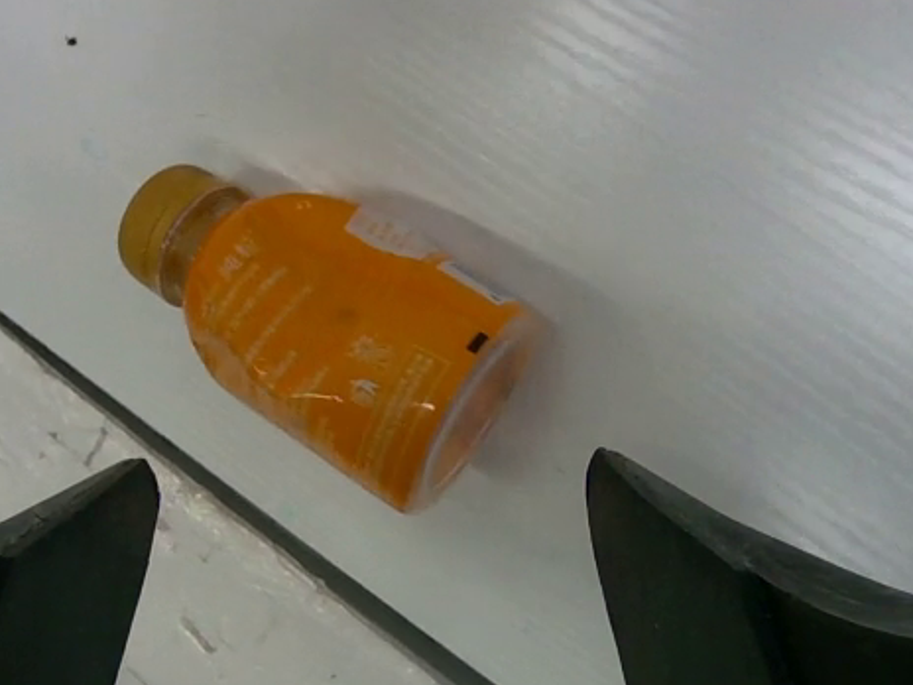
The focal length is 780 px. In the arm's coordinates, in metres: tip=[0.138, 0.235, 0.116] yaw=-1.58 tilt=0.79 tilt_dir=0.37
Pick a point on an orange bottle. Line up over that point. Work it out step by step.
Orange bottle: at (325, 313)
Going straight down, the gripper lands at: (427, 431)
Offset right in the picture: about -0.029 m
Offset up in the picture: about 0.026 m
Picture right, in the arm's axes = (cos(yaw), sin(yaw)) = (cos(-1.58), sin(-1.58)) = (-0.009, -1.000)
Picture up, in the arm's axes = (-sin(yaw), cos(yaw)) = (1.000, -0.009)
Move = offset right * picture right + offset up * picture up = -0.029 * (-0.009, -1.000) + 0.026 * (1.000, -0.009) = (0.026, 0.029) m
New position = tip + move = (0.138, 0.235) + (0.026, 0.029) = (0.164, 0.264) m
Distance to move = sqrt(0.026^2 + 0.029^2) = 0.039 m
Already lined up (within 0.02 m)? 0.039 >= 0.02, so no
